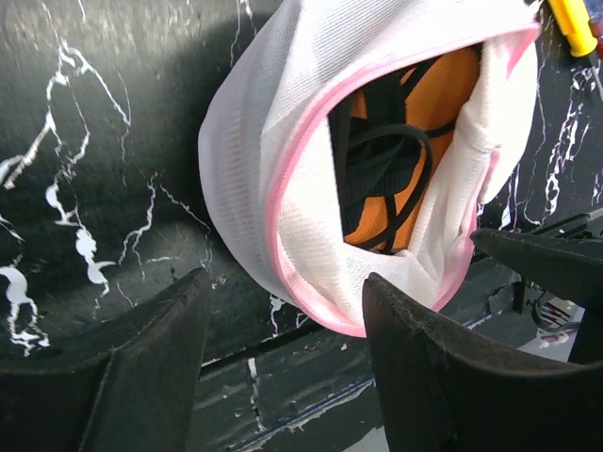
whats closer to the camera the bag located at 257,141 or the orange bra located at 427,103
The bag
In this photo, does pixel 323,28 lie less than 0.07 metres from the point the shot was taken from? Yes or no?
No
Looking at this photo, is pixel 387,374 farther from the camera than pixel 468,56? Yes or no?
No
